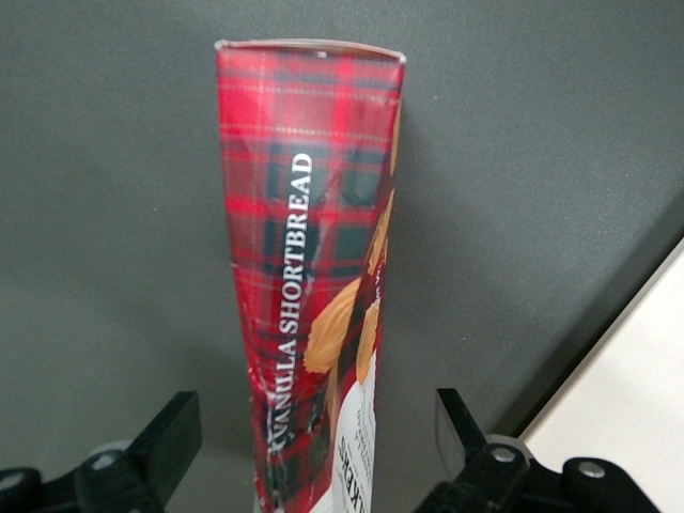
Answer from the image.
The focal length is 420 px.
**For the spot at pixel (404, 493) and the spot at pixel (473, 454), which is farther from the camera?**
Probably the spot at pixel (404, 493).

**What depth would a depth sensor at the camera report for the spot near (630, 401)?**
Its depth is about 0.214 metres.

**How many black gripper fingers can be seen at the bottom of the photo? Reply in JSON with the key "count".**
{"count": 2}

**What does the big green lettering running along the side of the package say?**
The lettering is white; it says "VANILLA SHORTBREAD".

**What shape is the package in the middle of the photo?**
A long rectangular box

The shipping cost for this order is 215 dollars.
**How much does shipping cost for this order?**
Shipping for this order costs 215 dollars.

